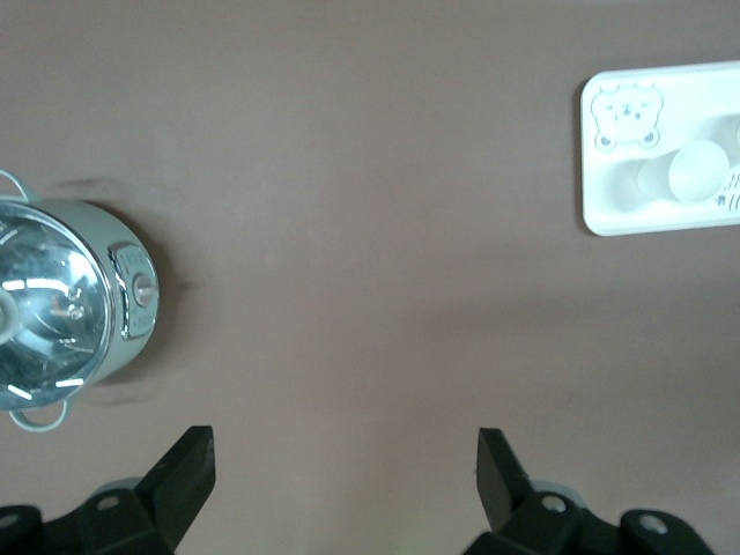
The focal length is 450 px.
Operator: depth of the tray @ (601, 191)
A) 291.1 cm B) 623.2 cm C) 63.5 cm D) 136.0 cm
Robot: C
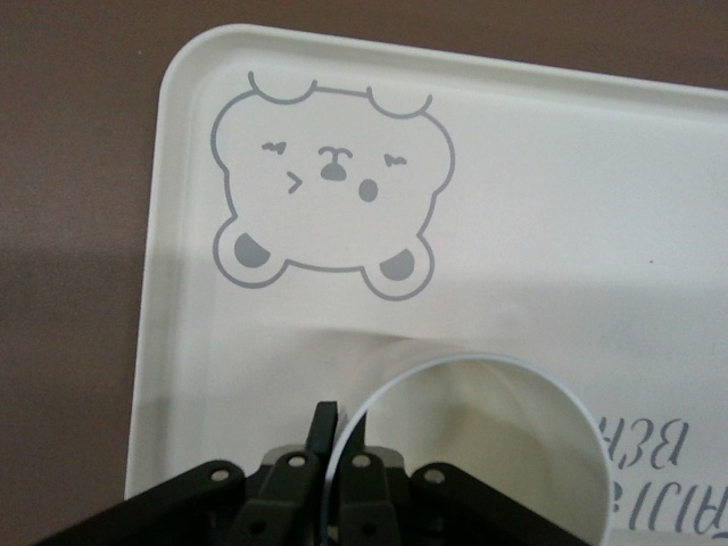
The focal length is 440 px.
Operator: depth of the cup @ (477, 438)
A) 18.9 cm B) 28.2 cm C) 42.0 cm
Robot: A
